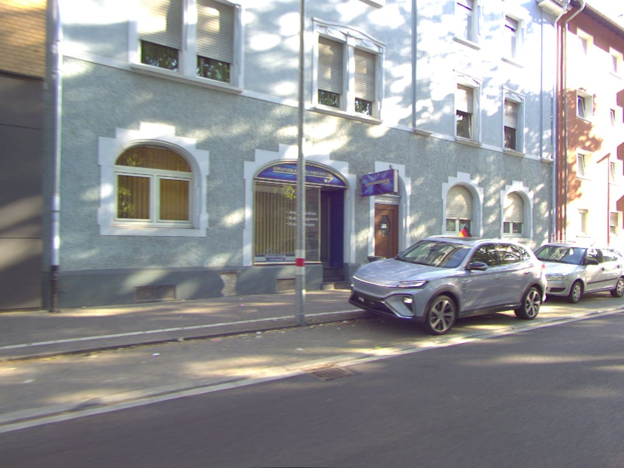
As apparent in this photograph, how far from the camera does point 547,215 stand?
17631mm

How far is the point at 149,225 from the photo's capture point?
830 cm

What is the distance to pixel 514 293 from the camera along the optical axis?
7.91 meters

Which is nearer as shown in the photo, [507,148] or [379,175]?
[379,175]

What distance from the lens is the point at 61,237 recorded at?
739 cm

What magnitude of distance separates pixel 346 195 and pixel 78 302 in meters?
7.31

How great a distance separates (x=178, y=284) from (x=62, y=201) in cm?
283

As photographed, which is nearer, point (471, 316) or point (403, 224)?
point (471, 316)

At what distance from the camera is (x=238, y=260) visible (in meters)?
9.47

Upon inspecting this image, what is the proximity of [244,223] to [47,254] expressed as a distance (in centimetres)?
421

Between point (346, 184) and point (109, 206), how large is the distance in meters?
6.39

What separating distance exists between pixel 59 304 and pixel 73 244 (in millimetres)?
1144

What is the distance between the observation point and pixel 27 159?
6962 millimetres

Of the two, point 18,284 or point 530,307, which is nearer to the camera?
point 18,284

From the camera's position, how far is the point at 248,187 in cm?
964

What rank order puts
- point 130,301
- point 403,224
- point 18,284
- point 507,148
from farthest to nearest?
point 507,148
point 403,224
point 130,301
point 18,284

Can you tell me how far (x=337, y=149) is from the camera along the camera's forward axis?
11.2 meters

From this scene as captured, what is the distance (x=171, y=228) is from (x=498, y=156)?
13.0m

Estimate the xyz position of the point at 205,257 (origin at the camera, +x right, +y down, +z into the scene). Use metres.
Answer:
(-2.53, 0.53, 9.01)

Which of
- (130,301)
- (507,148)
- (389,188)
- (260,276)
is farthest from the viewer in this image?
(507,148)

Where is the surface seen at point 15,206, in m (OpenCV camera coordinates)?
(-5.47, -0.48, 6.84)

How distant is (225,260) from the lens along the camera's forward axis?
365 inches

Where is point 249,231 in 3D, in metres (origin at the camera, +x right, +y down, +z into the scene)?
(-1.60, -0.07, 9.65)
